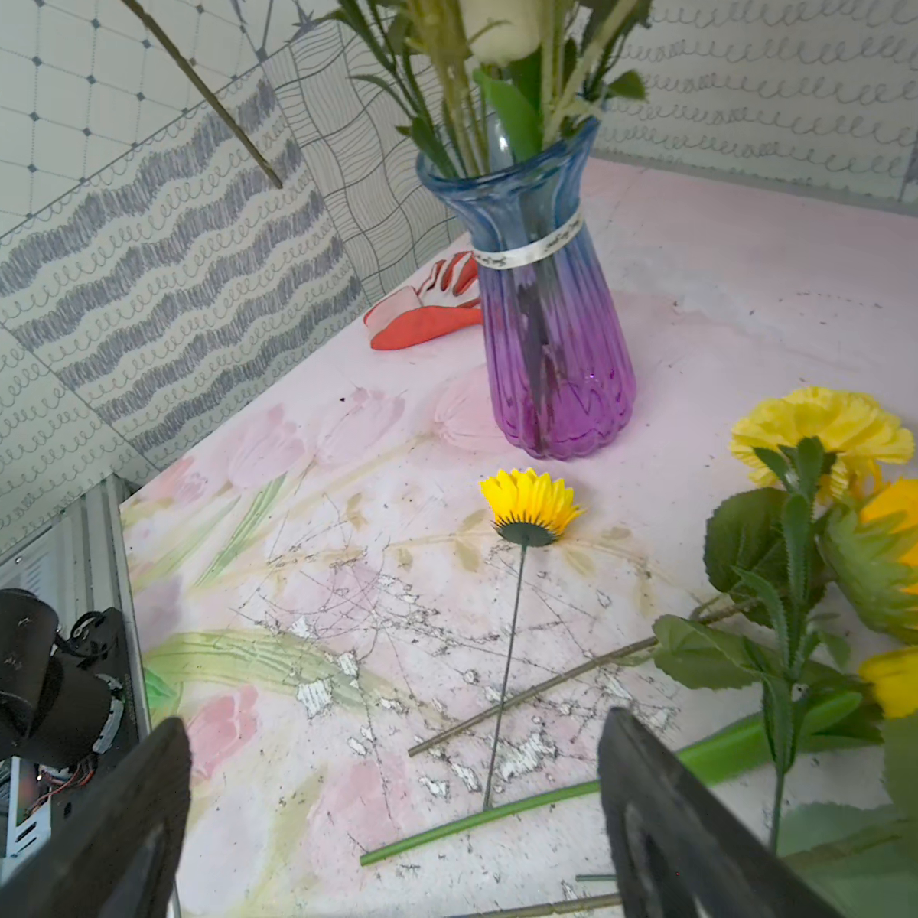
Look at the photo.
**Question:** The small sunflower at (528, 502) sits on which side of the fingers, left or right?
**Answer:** right

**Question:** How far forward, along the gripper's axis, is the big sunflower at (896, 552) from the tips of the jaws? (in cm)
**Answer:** 12.6 cm

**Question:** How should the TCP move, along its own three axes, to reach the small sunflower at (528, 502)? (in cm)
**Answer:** right 9.1 cm, then down 9.2 cm, then forward 22.5 cm

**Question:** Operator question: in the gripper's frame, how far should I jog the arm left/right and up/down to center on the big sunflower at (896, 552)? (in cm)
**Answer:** right 22.8 cm, then down 5.4 cm

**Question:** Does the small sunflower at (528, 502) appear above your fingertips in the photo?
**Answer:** yes

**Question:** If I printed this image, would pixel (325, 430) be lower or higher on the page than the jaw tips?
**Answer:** higher

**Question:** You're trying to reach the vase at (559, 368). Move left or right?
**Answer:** right

